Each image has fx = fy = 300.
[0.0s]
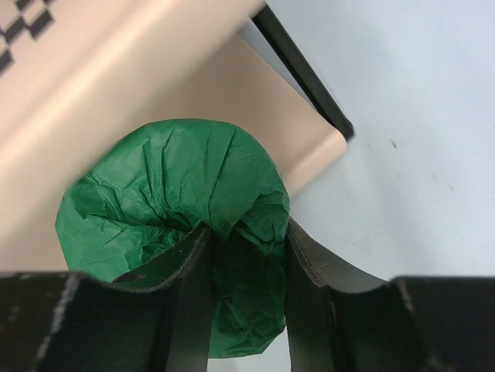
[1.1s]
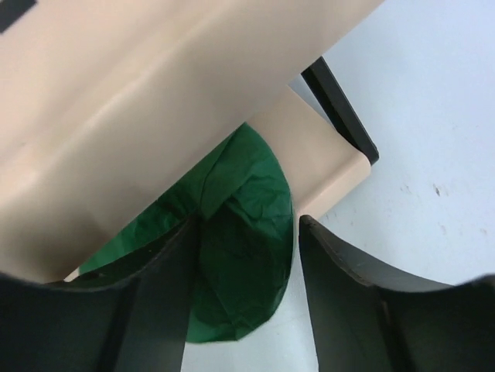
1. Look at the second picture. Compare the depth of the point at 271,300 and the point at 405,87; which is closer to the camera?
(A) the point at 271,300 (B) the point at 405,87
A
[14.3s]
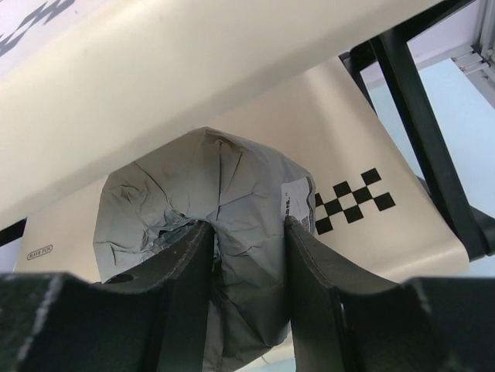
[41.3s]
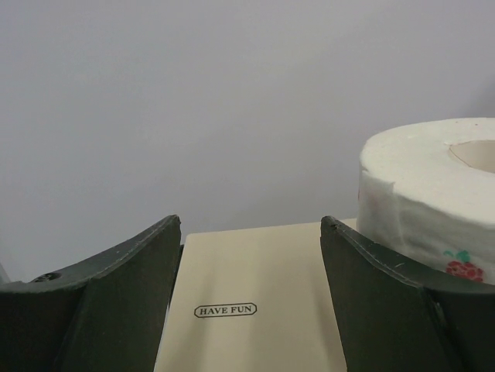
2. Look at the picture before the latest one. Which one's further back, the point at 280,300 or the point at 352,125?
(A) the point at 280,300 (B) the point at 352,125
B
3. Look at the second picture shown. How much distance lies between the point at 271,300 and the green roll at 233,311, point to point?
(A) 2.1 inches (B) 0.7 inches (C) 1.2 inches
B
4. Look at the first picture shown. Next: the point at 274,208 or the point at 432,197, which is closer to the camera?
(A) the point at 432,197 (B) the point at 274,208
B
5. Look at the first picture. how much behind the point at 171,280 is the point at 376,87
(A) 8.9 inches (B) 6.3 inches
A
